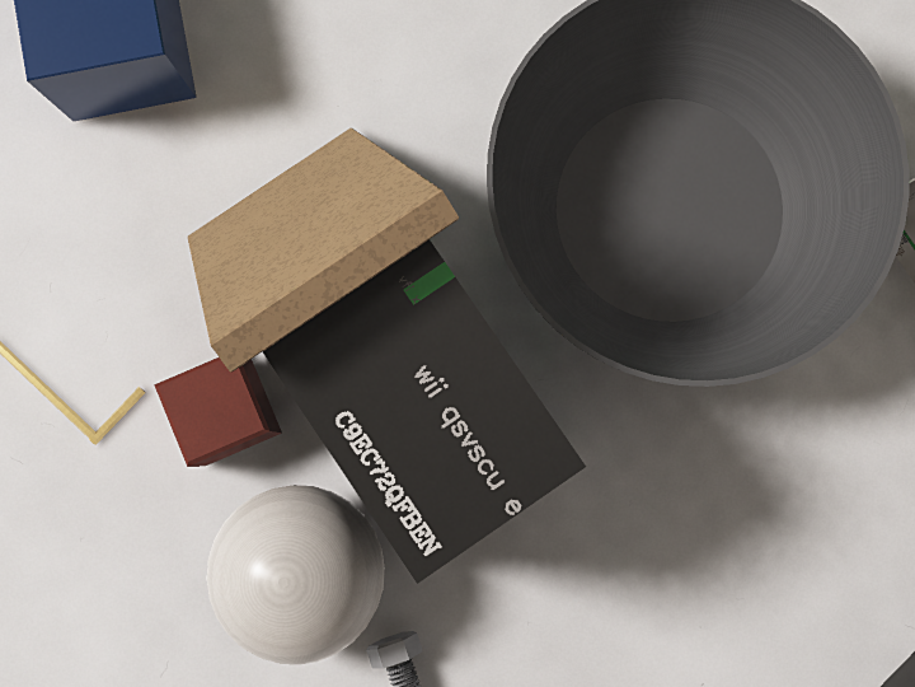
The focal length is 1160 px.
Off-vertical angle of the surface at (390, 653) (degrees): 89
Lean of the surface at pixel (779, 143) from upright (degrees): 39
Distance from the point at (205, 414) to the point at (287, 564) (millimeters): 62
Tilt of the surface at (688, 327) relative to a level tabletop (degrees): 51
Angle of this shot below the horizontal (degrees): 84
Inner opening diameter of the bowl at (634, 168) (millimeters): 127
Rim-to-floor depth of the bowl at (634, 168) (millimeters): 49
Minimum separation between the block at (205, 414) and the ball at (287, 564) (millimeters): 17
